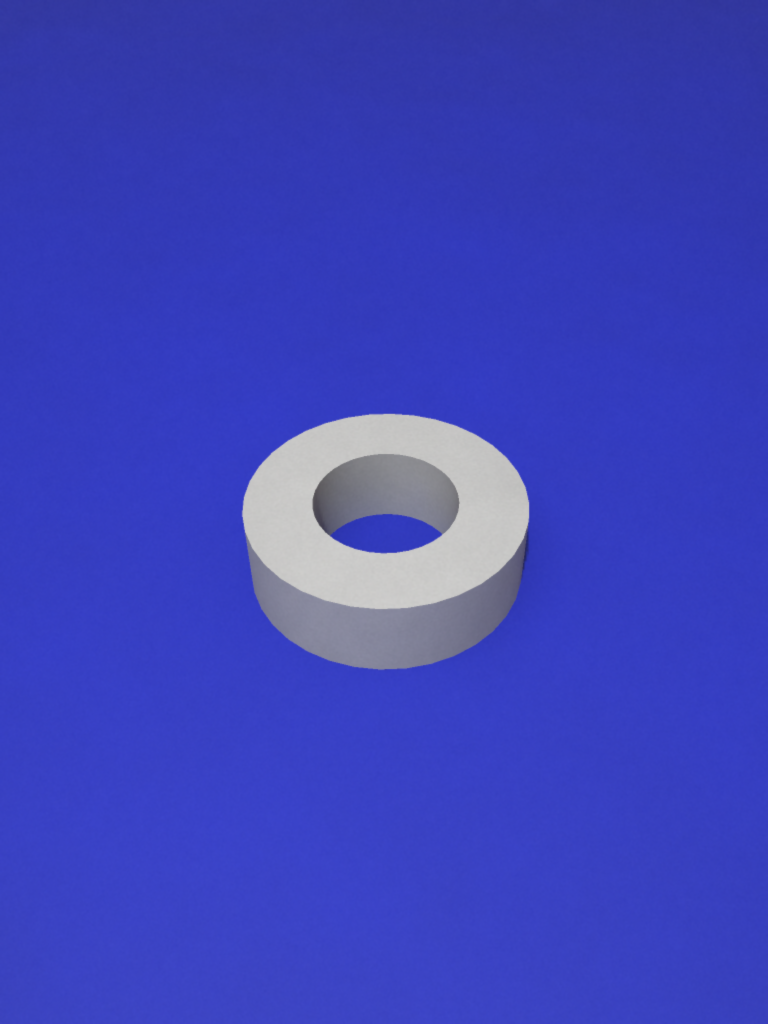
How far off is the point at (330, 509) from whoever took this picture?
About 8.7 inches.
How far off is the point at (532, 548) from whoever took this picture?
About 8.7 inches.
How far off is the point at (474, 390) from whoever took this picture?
About 10.5 inches.
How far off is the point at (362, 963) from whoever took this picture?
About 6.1 inches.
